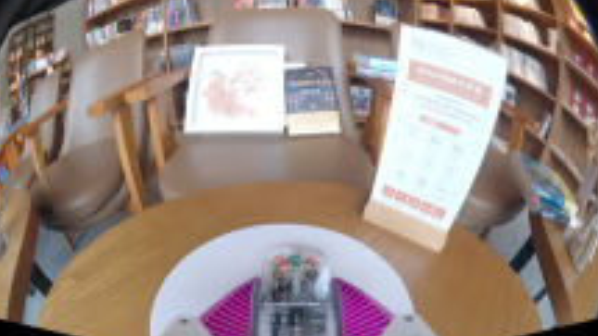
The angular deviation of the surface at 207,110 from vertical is 34°.
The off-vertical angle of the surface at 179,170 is 89°.
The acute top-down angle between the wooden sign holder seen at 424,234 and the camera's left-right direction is 34°.
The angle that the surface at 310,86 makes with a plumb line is 38°.
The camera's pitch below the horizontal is 33°.
